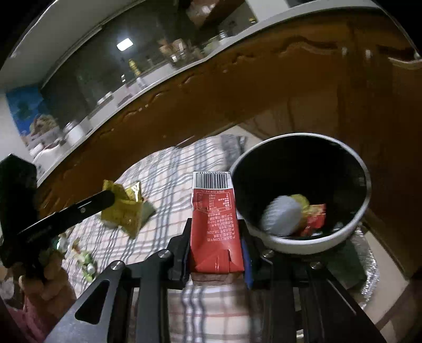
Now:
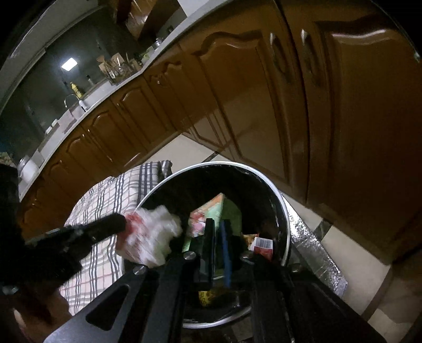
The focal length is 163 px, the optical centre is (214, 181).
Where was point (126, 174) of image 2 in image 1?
[207, 139]
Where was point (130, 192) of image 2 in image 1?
[217, 152]
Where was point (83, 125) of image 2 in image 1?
[140, 100]
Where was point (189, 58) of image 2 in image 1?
[264, 53]
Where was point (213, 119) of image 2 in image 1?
[277, 113]
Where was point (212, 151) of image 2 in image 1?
hidden
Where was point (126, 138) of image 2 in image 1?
[184, 119]
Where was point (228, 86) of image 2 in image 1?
[299, 85]
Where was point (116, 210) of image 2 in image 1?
[199, 166]
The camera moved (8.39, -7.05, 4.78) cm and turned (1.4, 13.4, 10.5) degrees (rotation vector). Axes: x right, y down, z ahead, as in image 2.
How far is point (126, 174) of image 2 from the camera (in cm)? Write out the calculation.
In image 1: (207, 139)
Lens distortion: too large to triangulate
Depth by eye ≈ 37.2 cm
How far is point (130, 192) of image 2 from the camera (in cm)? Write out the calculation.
In image 1: (217, 152)
Lens distortion: too large to triangulate
Depth by eye ≈ 30.5 cm
